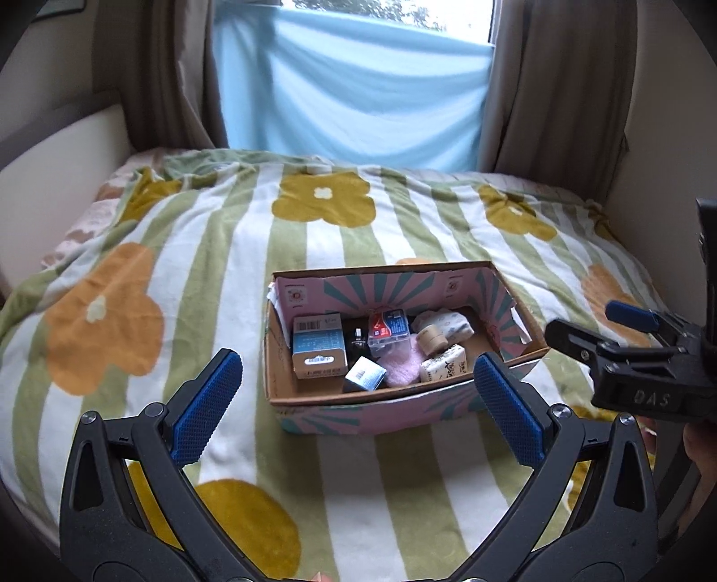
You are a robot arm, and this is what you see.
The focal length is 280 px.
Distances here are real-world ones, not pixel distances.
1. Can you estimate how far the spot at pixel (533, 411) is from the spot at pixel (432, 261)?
513 mm.
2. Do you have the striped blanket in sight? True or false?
True.
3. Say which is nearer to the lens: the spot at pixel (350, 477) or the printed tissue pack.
The spot at pixel (350, 477).
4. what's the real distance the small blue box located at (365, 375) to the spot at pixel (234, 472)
206 mm.
